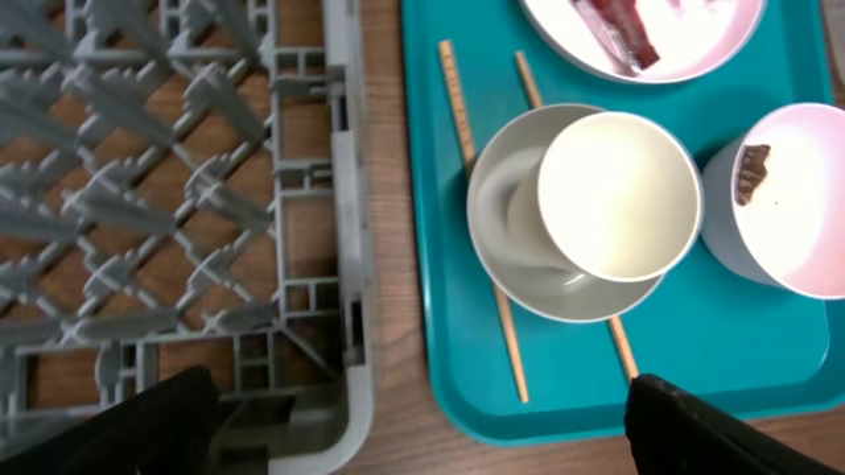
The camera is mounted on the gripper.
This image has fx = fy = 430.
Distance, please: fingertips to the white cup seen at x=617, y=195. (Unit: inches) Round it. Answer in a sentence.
The distance separating the white cup seen at x=617, y=195 from the fingertips is 5 inches.
